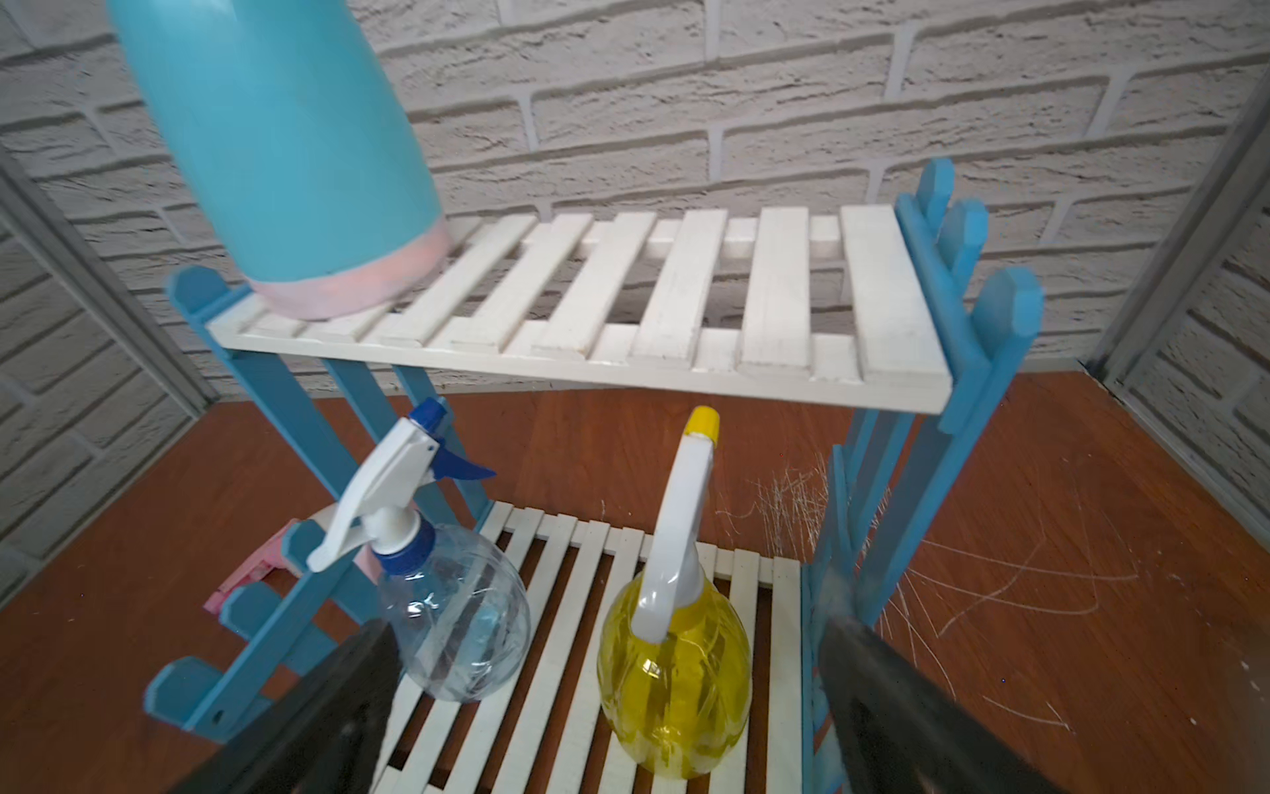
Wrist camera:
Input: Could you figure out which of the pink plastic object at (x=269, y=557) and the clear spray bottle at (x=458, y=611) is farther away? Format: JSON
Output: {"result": "pink plastic object"}
